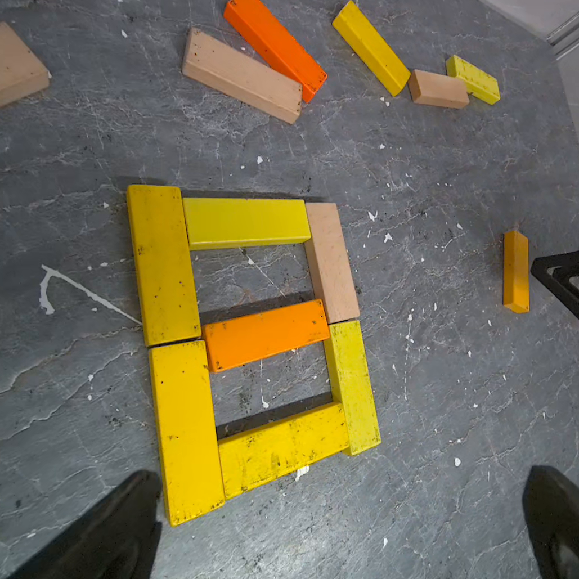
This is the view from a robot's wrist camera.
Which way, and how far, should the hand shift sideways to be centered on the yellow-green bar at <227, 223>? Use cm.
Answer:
left by 7.7
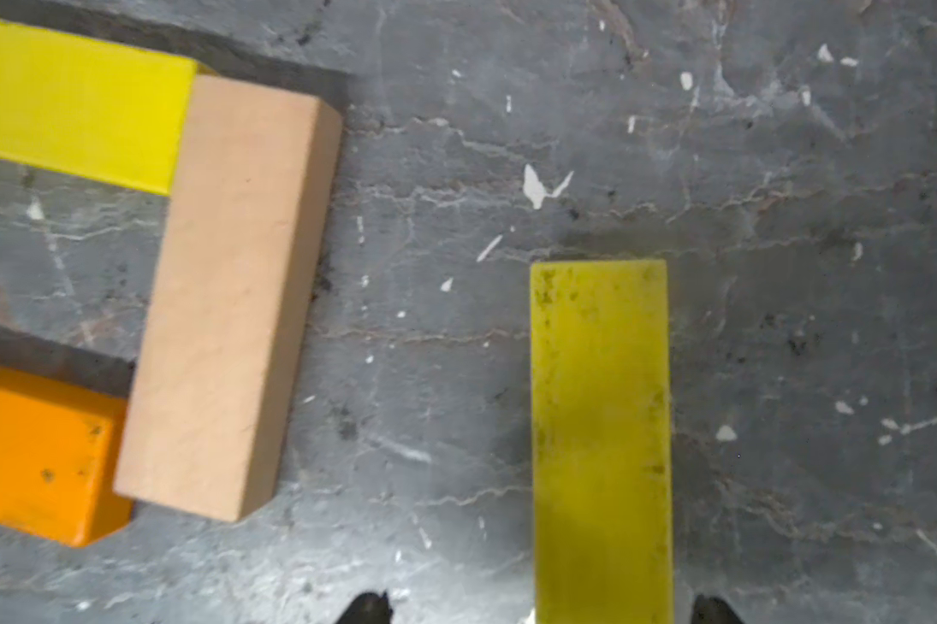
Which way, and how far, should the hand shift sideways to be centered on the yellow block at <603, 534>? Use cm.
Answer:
right by 1.1
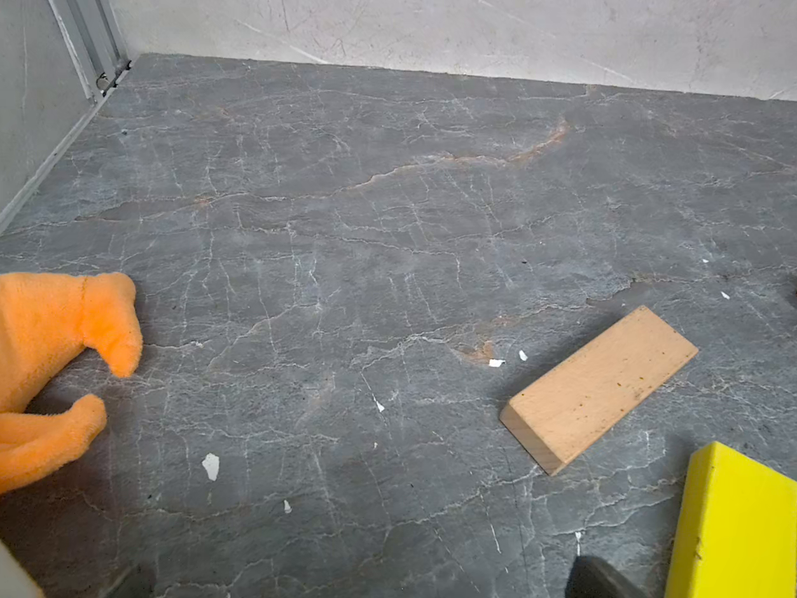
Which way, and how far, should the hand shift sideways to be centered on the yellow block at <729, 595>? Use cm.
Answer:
right by 11.5
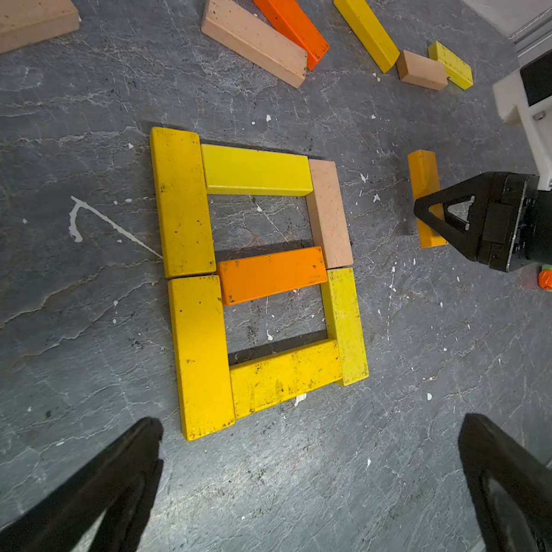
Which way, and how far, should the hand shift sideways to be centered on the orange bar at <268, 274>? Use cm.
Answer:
left by 3.1
